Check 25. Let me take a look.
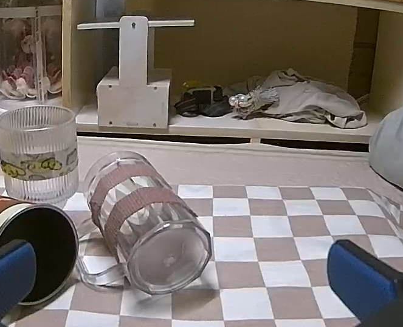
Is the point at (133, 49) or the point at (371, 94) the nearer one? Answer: Looks like the point at (133, 49).
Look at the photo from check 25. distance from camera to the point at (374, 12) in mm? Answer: I'd estimate 997 mm.
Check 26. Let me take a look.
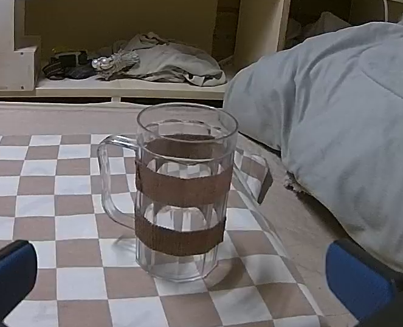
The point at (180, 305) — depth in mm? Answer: About 337 mm from the camera.
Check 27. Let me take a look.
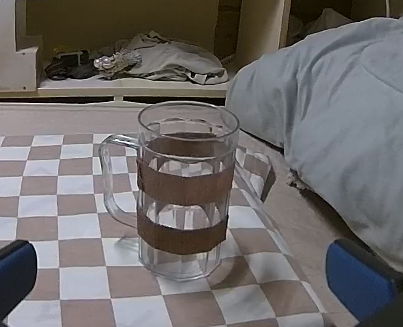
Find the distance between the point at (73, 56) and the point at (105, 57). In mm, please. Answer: Just about 74 mm.
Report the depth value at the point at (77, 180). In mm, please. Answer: Roughly 480 mm from the viewpoint.
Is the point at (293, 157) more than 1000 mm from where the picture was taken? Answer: No.
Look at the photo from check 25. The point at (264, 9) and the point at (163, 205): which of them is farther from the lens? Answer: That would be the point at (264, 9).
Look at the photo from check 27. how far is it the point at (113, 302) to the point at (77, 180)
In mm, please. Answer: I get 188 mm.
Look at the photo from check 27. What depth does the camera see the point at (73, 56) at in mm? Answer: The camera is 914 mm from the point at (73, 56).
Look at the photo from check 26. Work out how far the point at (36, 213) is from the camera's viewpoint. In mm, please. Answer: Somewhere near 418 mm.
